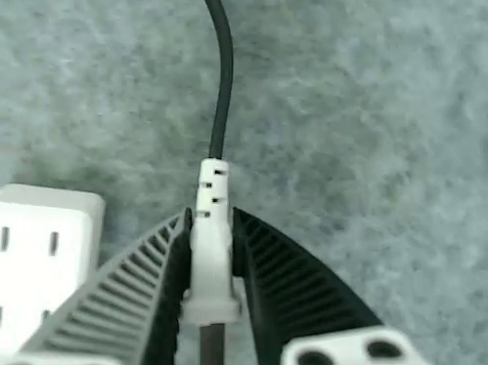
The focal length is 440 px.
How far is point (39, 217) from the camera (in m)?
0.114
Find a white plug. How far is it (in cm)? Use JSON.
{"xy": [210, 302], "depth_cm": 10.3}
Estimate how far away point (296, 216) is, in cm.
14.7
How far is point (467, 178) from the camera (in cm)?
15.6
